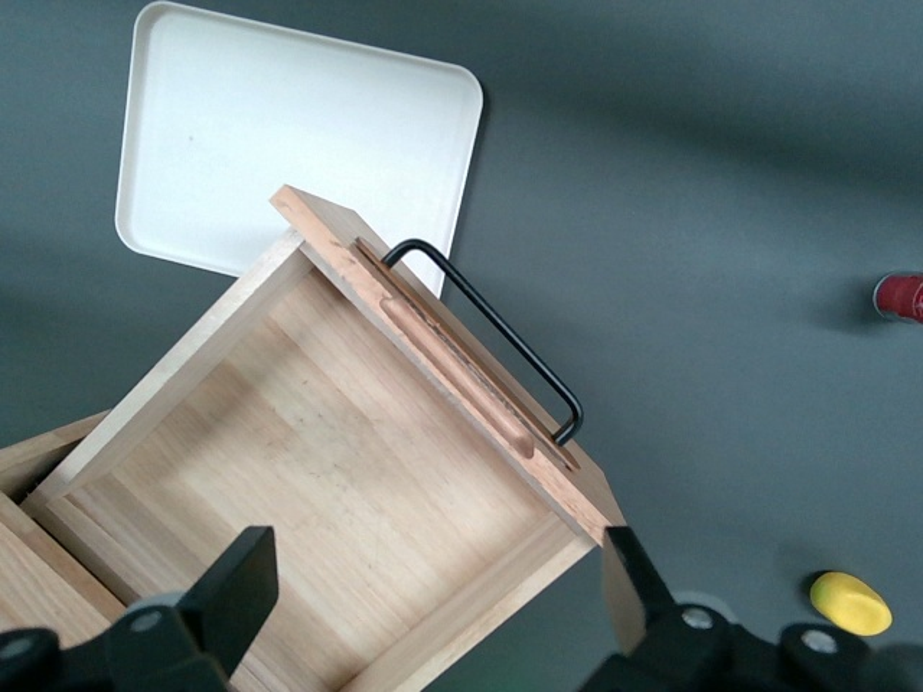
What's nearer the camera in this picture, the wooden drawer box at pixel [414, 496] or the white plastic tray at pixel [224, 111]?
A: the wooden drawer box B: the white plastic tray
A

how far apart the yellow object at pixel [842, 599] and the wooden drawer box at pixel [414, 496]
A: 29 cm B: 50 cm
B

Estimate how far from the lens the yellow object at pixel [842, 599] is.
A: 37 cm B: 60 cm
B

